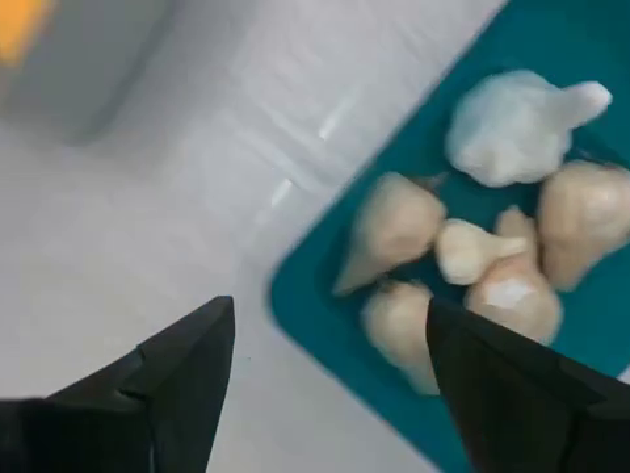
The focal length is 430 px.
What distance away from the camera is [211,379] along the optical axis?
0.084 meters

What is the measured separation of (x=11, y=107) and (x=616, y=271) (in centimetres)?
33.8

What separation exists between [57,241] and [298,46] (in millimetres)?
172

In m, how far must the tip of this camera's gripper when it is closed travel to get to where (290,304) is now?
0.123

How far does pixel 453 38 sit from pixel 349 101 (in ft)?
0.208

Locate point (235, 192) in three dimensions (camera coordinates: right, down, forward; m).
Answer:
(-0.044, -0.024, 0.230)

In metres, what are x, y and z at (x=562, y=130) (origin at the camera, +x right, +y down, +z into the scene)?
(0.104, -0.044, 0.183)

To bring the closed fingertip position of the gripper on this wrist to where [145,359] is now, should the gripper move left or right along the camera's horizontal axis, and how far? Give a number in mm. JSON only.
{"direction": "left", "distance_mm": 33}

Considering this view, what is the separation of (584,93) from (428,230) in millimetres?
78

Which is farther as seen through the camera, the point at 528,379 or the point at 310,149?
the point at 310,149

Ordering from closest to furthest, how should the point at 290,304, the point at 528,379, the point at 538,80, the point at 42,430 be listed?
the point at 42,430 < the point at 528,379 < the point at 538,80 < the point at 290,304

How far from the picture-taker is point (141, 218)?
0.231 meters

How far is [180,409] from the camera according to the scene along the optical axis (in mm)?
68

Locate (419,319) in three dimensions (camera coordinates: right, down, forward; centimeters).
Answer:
(4.6, 3.7, 19.1)

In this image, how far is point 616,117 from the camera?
0.220 m

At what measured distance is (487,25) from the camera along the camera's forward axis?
228 millimetres

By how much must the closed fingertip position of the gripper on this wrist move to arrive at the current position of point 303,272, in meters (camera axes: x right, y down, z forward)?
(-0.012, 0.000, 0.120)

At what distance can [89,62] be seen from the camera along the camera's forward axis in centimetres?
22.5

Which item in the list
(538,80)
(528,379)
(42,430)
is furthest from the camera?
(538,80)

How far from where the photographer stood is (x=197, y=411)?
7.6 centimetres

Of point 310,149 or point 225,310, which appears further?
point 310,149

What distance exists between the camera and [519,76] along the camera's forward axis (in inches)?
7.50

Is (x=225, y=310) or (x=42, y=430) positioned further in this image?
(x=225, y=310)

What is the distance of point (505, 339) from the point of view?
8.3 cm

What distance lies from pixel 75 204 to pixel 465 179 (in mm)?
213

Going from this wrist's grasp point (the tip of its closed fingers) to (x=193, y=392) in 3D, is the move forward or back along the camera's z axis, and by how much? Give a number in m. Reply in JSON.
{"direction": "back", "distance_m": 0.037}

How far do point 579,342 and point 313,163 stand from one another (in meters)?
0.166
